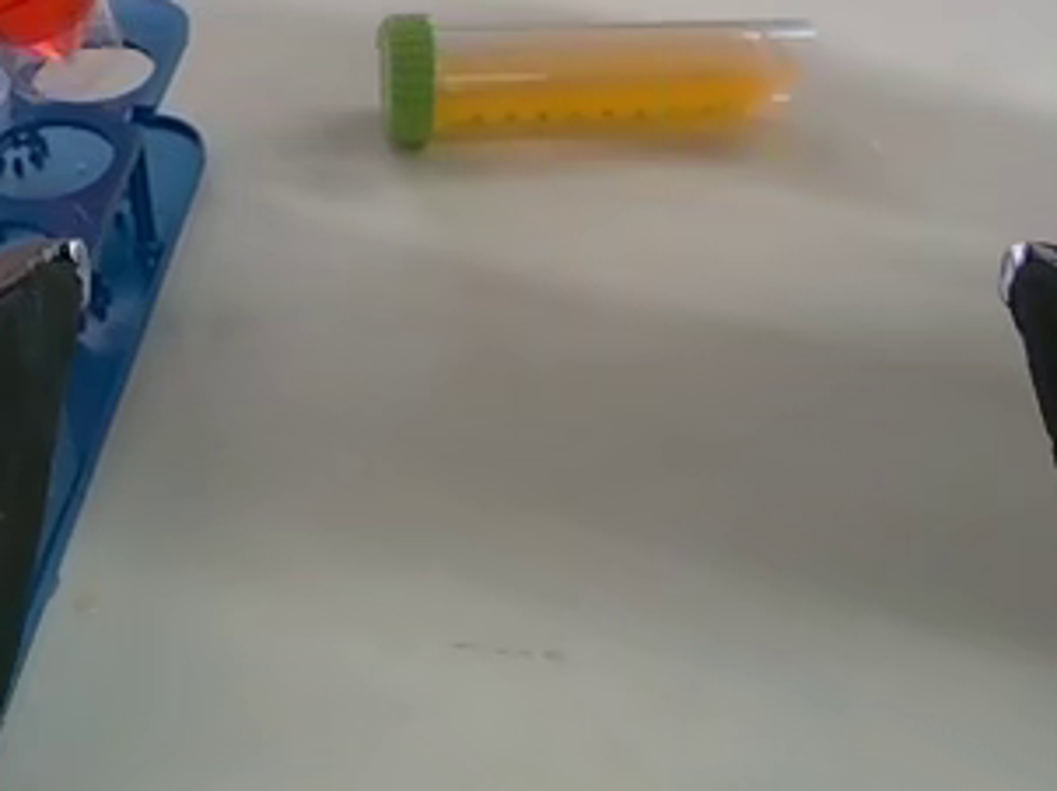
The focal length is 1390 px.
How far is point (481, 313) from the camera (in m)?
0.334
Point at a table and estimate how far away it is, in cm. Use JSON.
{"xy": [719, 537], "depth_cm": 28.1}
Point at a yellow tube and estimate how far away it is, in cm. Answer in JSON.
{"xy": [586, 78], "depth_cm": 37.6}
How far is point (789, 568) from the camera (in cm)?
27.4
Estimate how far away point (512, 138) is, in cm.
38.7
